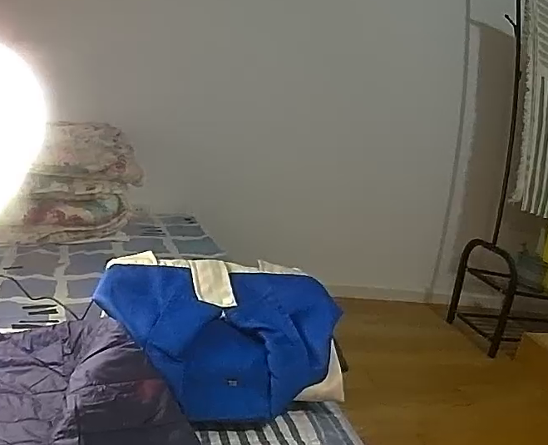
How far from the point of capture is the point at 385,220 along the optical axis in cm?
218.5

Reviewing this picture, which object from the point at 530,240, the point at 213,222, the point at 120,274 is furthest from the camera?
the point at 530,240

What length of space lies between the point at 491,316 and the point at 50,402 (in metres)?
2.076

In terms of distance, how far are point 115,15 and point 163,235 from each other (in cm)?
83.2

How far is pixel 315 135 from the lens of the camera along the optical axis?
6.578ft

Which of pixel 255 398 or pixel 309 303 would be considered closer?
pixel 255 398

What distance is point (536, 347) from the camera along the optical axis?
171.2 cm

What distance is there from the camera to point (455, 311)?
2.112 m

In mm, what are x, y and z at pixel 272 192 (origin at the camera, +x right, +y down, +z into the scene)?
(-3, -114, 1991)

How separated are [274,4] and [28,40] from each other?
88.5 centimetres

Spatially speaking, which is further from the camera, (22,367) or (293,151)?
(293,151)

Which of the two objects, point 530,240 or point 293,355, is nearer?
point 293,355

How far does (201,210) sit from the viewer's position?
6.268 ft

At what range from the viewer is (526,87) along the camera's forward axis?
1817mm

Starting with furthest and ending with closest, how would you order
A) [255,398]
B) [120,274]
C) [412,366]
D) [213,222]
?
1. [213,222]
2. [412,366]
3. [120,274]
4. [255,398]

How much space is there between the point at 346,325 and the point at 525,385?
0.701m

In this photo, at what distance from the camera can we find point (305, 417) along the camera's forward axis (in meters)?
0.602

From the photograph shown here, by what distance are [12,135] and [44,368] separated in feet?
1.133

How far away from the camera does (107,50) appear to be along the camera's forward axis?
1688 millimetres

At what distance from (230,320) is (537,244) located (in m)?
2.091

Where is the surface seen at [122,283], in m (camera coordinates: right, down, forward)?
(-0.194, 0.077, 0.642)

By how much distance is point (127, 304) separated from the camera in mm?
601

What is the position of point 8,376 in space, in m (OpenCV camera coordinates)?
(-0.321, 0.181, 0.548)
